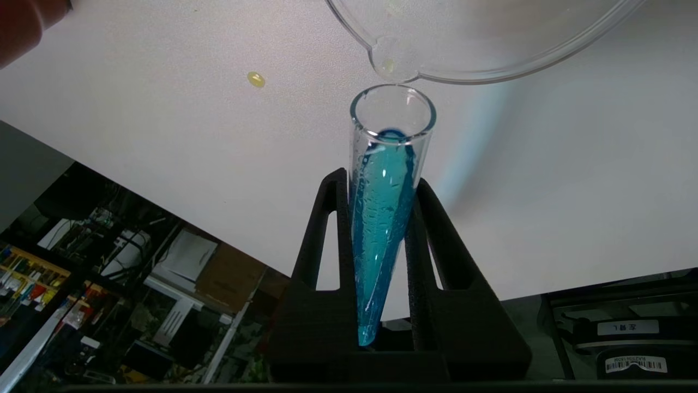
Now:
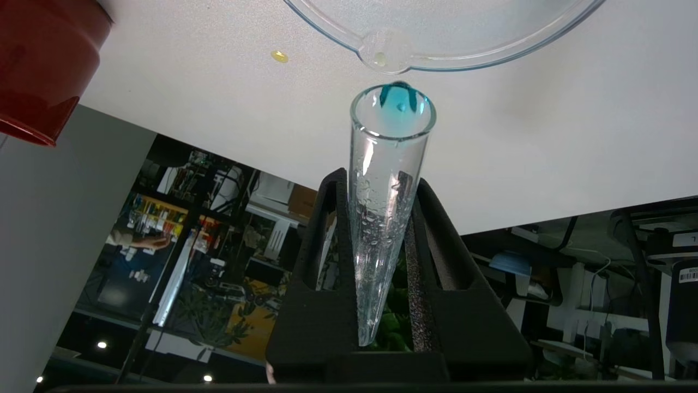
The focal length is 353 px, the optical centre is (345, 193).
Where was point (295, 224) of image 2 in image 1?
[200, 305]
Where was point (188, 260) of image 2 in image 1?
[50, 337]
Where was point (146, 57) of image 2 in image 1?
[97, 59]
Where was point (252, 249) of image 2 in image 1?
[138, 331]
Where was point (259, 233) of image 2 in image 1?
[152, 314]
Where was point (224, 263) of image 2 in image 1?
[99, 345]
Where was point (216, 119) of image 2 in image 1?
[155, 148]
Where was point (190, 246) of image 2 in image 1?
[58, 319]
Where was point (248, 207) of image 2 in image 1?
[148, 280]
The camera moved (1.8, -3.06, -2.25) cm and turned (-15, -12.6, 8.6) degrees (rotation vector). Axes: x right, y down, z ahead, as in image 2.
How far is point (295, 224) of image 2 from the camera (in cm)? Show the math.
Match in image 1: (200, 305)
Lens distortion: small
Without the rotation = (200, 305) rotated by (15, 12.6, -8.6) degrees = (299, 218)
Disparity in y = 218 - 224 = -6 px, too small to triangulate
Depth by eye ≈ 283.6 cm
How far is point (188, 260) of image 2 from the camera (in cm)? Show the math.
Match in image 1: (50, 337)
Lens distortion: small
Without the rotation = (50, 337) rotated by (15, 12.6, -8.6) degrees = (191, 255)
Disparity in y = 255 - 260 = -5 px, too small to triangulate
Depth by eye ≈ 221.9 cm
